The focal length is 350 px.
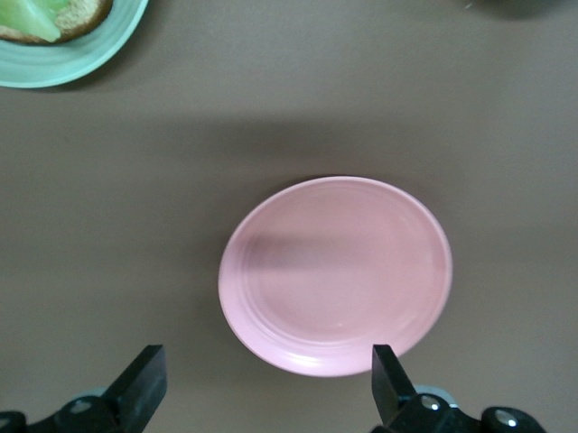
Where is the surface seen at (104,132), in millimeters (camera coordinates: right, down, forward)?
(-144, -68, 266)

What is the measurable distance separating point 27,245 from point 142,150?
0.449 ft

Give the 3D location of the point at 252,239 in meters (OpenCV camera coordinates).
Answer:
(-0.034, 0.016, 0.301)

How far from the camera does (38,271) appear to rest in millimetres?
308

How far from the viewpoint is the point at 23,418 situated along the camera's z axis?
0.327ft

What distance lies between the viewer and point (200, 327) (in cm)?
33.8

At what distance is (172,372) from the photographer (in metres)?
0.357

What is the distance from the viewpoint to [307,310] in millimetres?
335

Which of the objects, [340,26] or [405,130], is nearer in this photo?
[340,26]

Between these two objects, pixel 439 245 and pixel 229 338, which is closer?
pixel 439 245

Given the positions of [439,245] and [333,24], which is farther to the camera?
[439,245]

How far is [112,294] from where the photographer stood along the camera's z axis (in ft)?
1.050

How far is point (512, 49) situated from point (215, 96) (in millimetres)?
224

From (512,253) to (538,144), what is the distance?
0.331ft

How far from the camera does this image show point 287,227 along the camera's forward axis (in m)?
0.301

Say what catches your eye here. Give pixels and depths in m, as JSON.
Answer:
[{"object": "pink plate", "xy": [334, 276], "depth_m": 0.322}]

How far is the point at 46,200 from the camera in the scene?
0.284 metres

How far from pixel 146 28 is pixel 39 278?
234 mm
